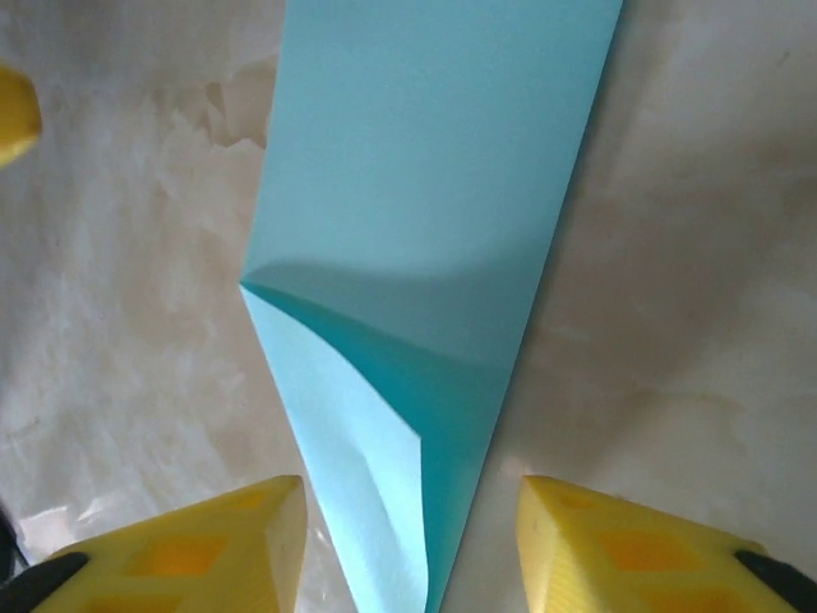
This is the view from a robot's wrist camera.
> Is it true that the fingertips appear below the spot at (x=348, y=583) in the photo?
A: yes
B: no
B
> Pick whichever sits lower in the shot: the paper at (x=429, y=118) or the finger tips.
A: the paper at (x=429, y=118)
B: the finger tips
B
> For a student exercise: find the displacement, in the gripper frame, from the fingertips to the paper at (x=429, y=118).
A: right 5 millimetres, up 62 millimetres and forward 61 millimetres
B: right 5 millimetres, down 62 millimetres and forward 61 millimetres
A
